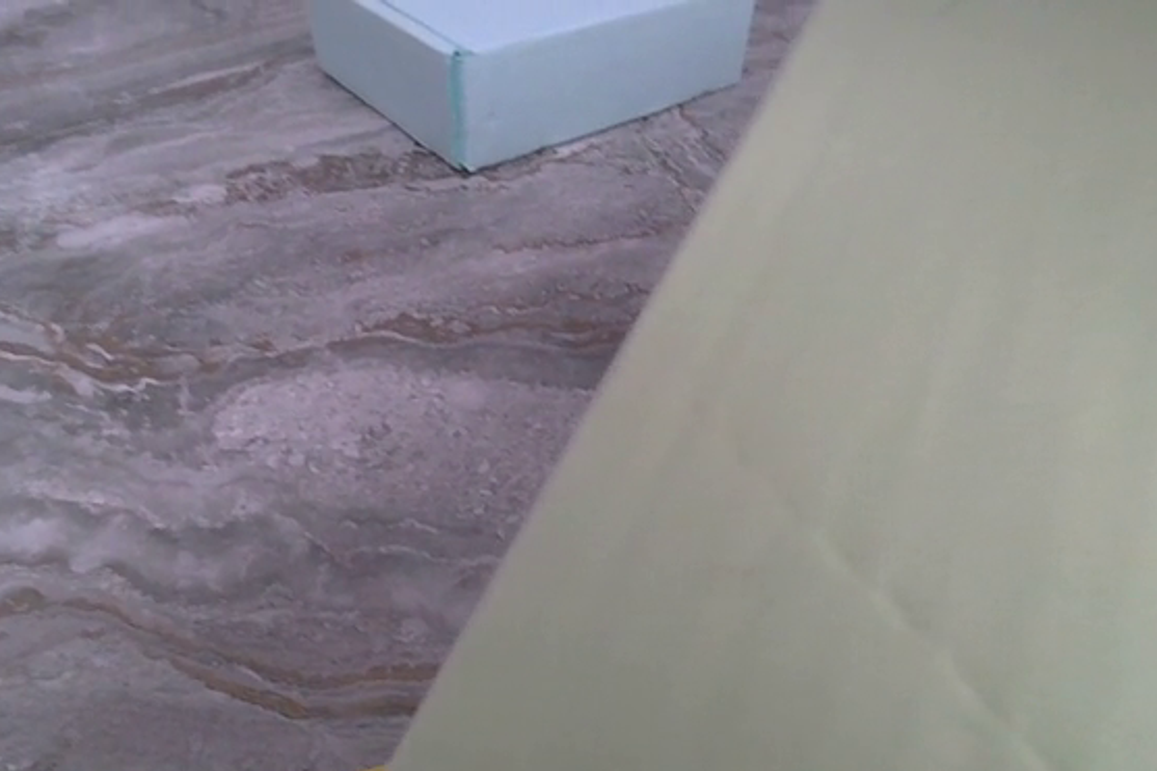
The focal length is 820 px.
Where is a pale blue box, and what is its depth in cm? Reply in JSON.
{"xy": [491, 82], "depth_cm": 27.7}
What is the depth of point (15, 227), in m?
0.26
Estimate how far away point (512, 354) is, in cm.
23.1
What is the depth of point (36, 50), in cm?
33.9
